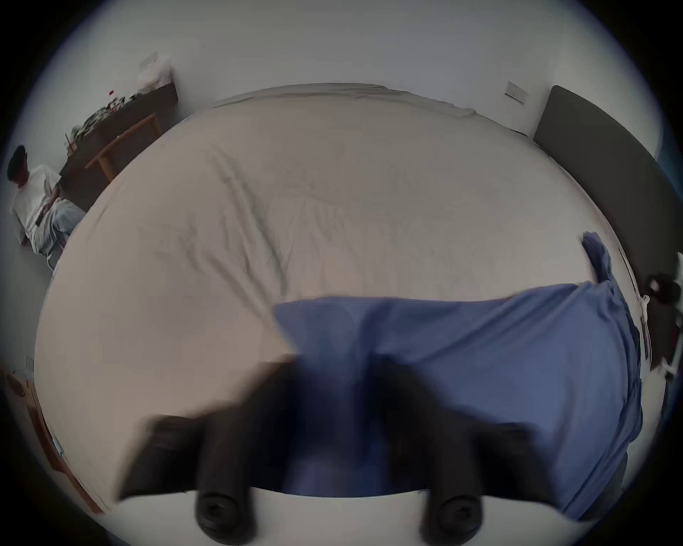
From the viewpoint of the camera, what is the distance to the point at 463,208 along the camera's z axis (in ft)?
0.75

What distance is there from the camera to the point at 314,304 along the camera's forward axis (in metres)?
0.15

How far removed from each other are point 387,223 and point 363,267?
0.208ft

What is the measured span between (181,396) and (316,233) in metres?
0.18

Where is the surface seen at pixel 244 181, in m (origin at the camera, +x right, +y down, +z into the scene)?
(-0.143, -0.135, 0.255)

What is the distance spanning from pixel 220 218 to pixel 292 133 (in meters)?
0.32

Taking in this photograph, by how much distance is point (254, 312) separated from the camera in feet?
0.46

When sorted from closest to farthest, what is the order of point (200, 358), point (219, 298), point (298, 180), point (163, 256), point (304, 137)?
point (200, 358) < point (219, 298) < point (163, 256) < point (298, 180) < point (304, 137)

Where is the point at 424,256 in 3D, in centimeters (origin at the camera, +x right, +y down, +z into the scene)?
(7.6, -1.6, 17.6)

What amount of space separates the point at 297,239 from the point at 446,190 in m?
0.22

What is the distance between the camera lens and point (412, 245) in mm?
183

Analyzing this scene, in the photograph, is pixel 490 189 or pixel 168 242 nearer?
pixel 168 242

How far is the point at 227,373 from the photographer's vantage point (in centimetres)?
11.7

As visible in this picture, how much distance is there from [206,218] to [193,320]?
13.7cm

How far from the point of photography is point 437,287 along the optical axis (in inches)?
6.17

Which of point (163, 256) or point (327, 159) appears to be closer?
point (163, 256)

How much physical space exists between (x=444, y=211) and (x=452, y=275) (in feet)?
0.32

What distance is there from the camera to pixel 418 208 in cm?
21.8

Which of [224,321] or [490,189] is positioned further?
[490,189]

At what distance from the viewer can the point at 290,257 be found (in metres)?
0.17

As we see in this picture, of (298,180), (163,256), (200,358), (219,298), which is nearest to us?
(200,358)

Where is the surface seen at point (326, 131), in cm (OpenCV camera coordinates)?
(-3.5, -32.6, 39.0)

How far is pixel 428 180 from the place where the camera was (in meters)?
0.26
